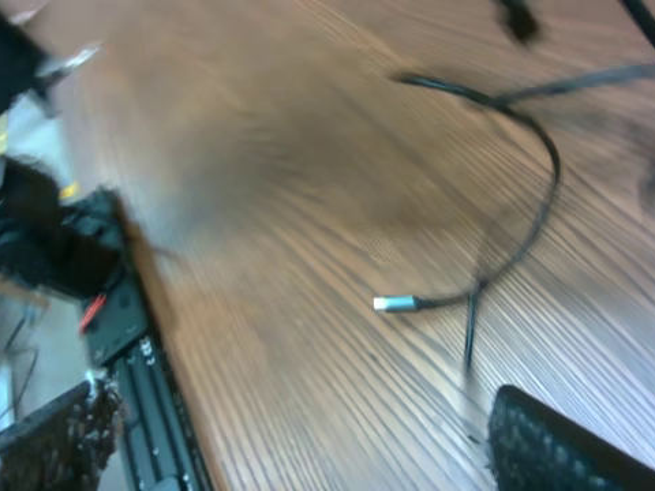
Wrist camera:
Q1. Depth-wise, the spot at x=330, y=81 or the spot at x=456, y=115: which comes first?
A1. The spot at x=456, y=115.

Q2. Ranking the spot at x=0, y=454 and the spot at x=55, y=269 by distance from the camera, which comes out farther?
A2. The spot at x=55, y=269.

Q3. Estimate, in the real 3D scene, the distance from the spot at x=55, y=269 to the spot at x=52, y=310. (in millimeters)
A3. Approximately 1271 mm.

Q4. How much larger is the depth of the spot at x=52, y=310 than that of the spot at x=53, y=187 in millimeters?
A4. Approximately 1061 mm.

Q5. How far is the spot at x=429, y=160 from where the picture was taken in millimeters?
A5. Approximately 394 mm.

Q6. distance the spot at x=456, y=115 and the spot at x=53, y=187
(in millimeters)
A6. Approximately 366 mm.

